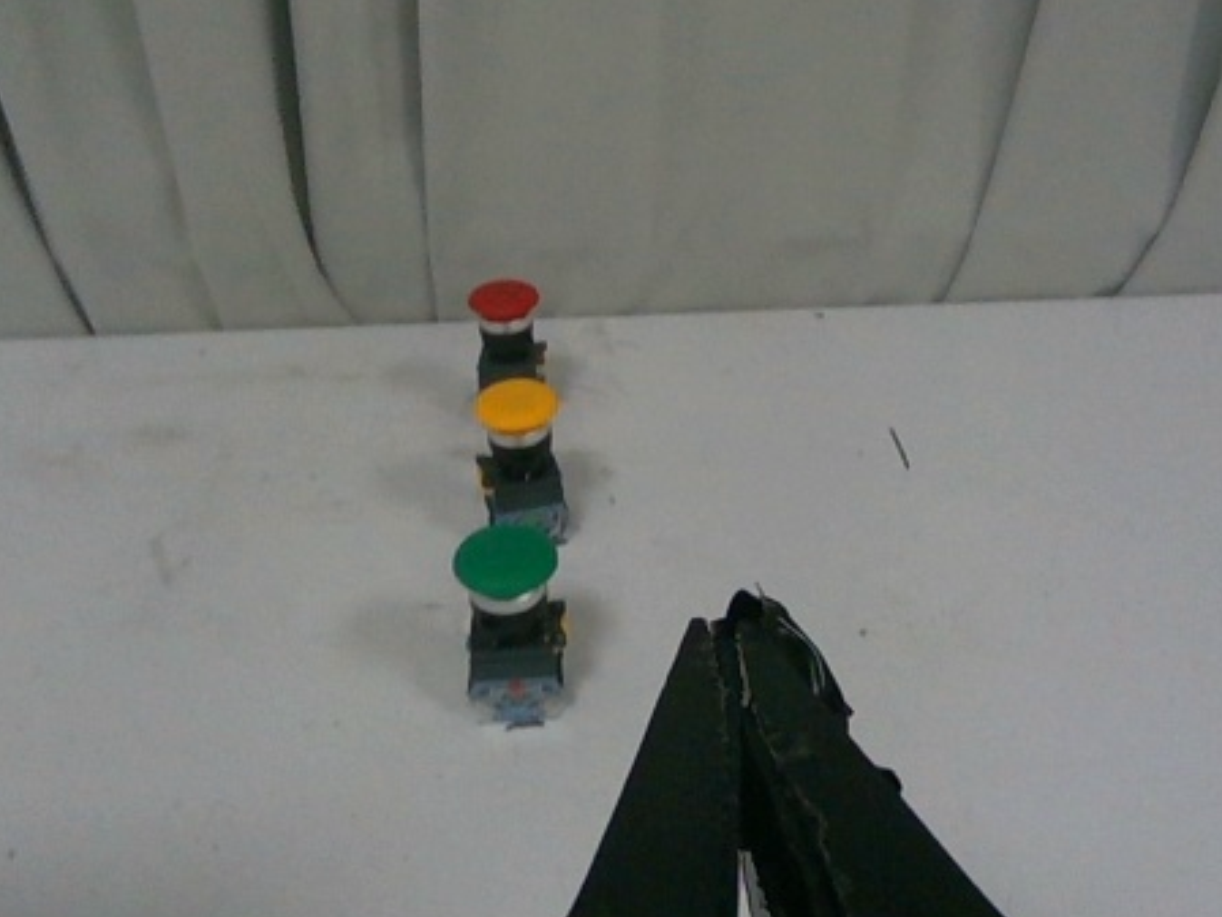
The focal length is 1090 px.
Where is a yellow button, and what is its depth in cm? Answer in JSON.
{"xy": [515, 404], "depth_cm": 49.0}
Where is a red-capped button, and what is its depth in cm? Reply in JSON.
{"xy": [502, 300], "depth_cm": 58.4}
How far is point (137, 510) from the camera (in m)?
0.56
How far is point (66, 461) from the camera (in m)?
0.60
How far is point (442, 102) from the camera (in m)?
0.61
